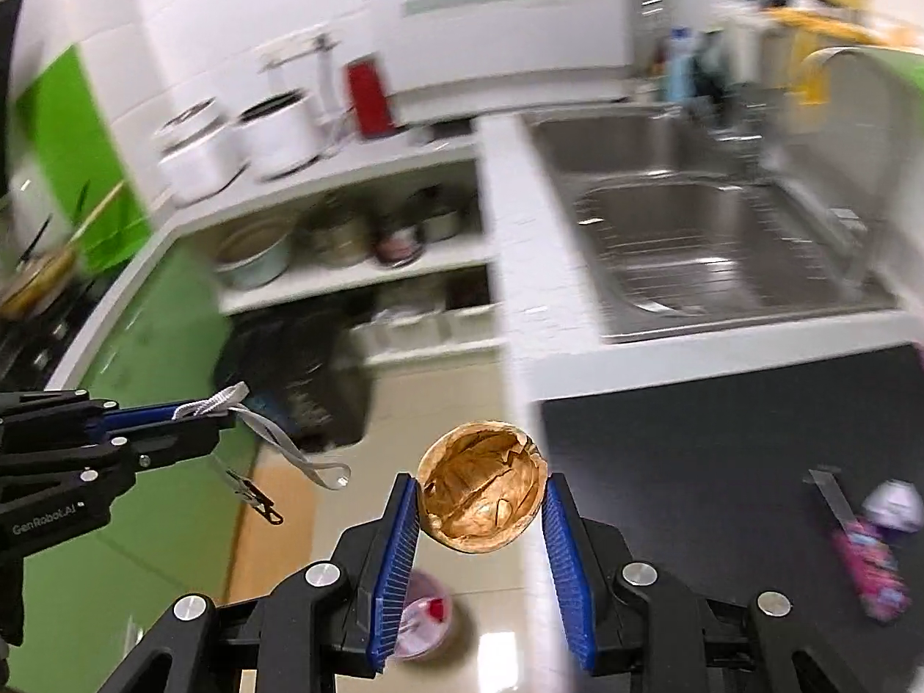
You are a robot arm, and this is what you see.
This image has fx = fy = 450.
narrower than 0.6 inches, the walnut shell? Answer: No
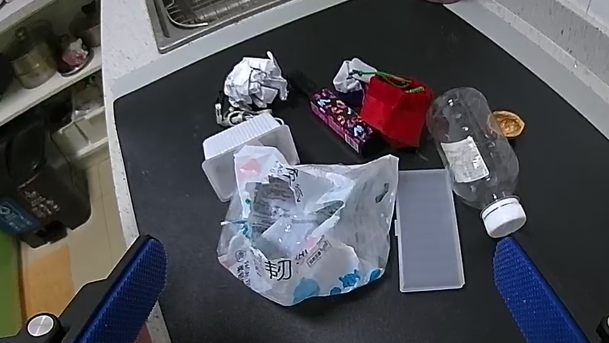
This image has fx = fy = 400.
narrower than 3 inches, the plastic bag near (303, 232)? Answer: No
